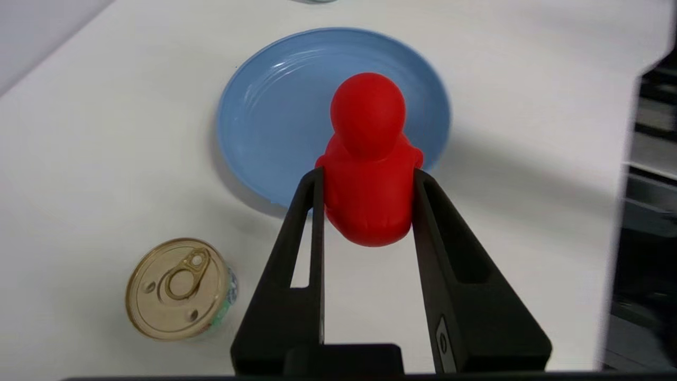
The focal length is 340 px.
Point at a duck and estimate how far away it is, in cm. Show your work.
Location: (368, 159)
Edge pixels: (354, 243), (385, 77)
Apparent size = √((385 − 354)² + (243 − 77)²) = 169 px
Real size ≈ 5.3 cm
Depth = focal length × real size / apparent size = 340 × 5.3 / 169 = 10.7 cm
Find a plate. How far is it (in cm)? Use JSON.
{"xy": [275, 106], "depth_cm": 32.3}
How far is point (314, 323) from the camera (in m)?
0.07
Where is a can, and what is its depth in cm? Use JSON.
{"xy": [176, 288], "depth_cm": 22.2}
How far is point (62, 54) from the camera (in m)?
0.38
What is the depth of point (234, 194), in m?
0.29
